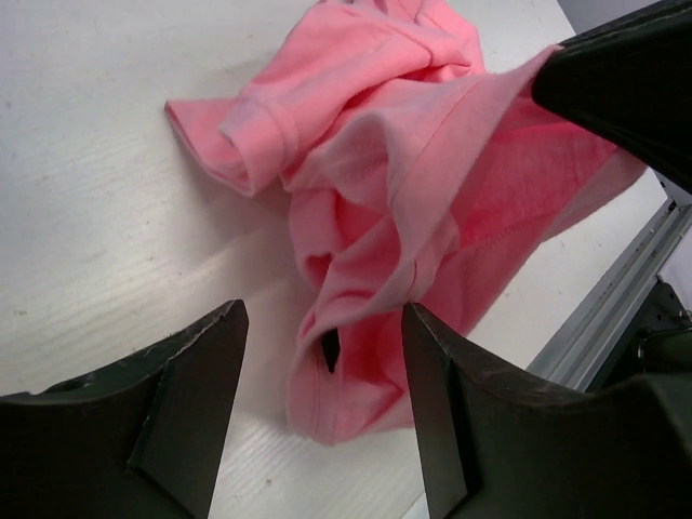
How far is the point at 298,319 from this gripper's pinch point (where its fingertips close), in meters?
0.10

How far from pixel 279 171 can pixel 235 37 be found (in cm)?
13.6

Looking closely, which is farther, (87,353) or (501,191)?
(87,353)

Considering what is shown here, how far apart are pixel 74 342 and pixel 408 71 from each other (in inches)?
7.72

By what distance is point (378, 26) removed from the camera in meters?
0.19

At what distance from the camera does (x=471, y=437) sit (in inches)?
2.74

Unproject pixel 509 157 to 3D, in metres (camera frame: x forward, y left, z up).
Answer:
(0.138, -0.056, 0.035)

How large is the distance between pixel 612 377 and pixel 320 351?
0.30 metres

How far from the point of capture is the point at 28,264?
7.45 inches

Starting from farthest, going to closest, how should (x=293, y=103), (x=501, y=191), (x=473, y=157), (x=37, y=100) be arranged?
1. (x=37, y=100)
2. (x=293, y=103)
3. (x=501, y=191)
4. (x=473, y=157)

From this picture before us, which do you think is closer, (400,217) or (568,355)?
(400,217)

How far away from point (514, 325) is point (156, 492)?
0.972 ft

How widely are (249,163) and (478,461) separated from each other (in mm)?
142

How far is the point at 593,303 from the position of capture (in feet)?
1.25

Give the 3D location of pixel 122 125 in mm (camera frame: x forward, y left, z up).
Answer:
(223, 114, 73)

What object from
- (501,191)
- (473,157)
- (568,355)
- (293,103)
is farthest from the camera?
(568,355)

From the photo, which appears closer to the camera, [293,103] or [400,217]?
[400,217]

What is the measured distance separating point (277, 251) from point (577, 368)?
26.8cm

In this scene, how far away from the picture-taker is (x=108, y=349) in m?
0.20

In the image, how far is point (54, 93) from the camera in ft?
0.69

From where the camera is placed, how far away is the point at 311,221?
20.1 cm

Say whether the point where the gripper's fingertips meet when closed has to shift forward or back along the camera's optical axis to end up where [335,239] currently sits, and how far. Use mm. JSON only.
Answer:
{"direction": "forward", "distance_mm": 46}

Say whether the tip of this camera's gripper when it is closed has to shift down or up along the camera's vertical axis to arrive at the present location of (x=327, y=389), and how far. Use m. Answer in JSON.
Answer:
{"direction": "down", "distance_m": 0.041}

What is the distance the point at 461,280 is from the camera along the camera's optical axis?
0.15 metres

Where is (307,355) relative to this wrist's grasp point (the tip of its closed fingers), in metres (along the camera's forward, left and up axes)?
(0.048, 0.009, -0.026)

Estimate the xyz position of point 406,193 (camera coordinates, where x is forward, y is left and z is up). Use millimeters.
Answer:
(125, -20, 21)

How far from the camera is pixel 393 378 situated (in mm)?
185
